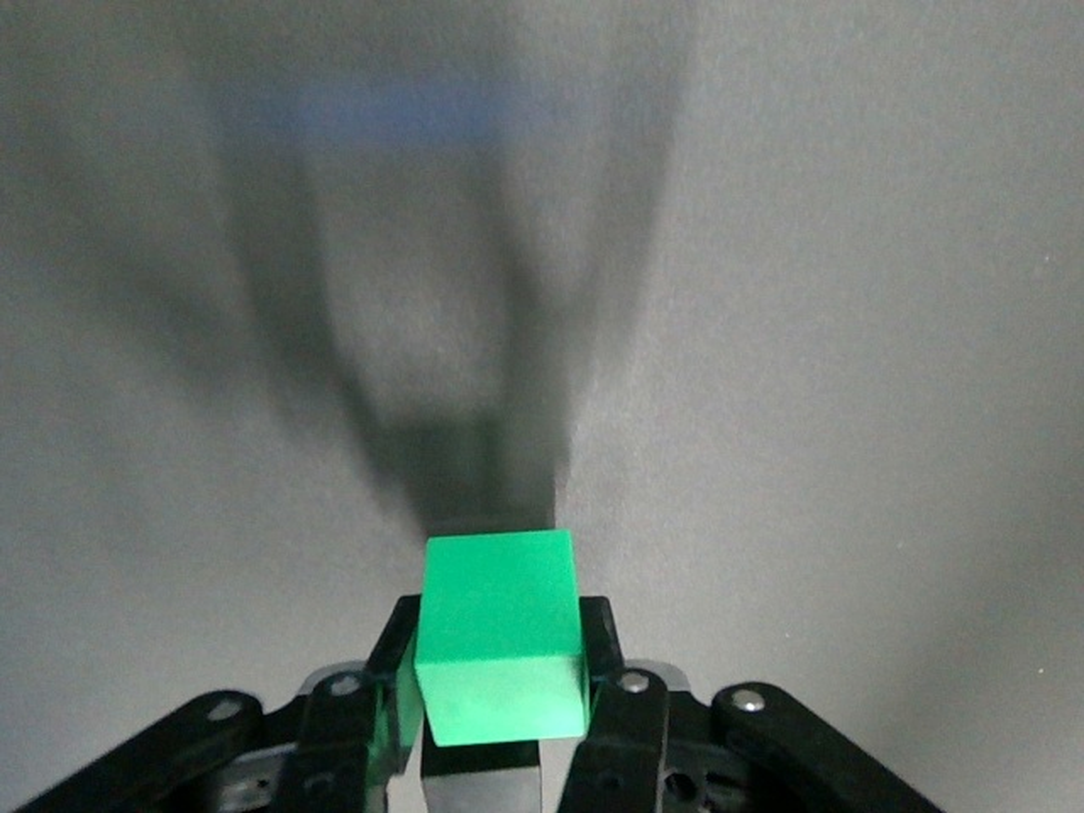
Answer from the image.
depth of the green cube
[1] 8 cm
[2] 22 cm
[3] 13 cm
[4] 38 cm
-> 3
Planning a pinch grasp on the green cube: how wide is it?
[1] 6 cm
[2] 2 cm
[3] 3 cm
[4] 5 cm
-> 3
